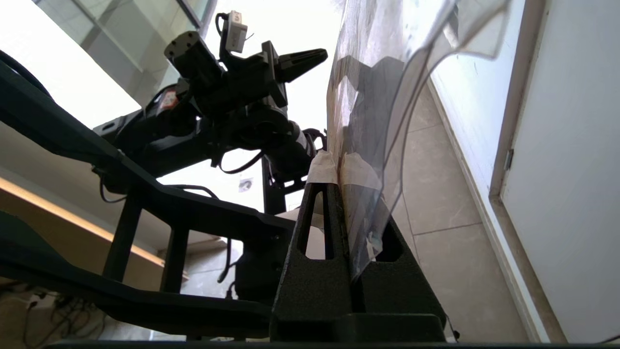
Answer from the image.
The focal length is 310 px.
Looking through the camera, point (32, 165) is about 104.5 centimetres away.
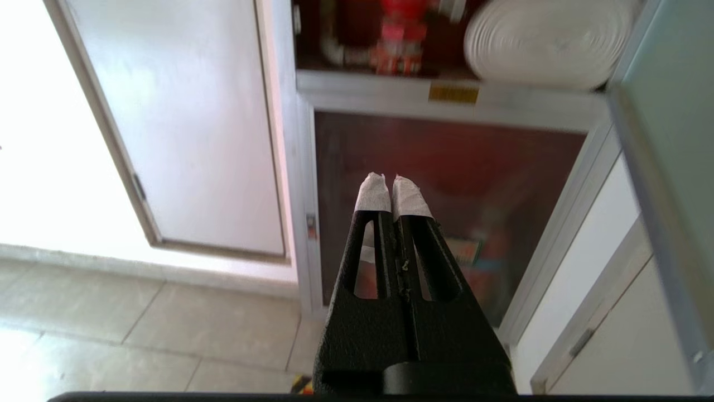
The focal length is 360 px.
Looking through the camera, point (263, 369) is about 122.7 centimetres away.
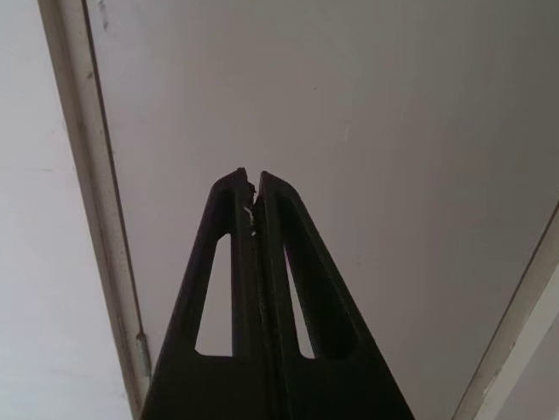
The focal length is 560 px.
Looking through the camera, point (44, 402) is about 92.0 centimetres away.
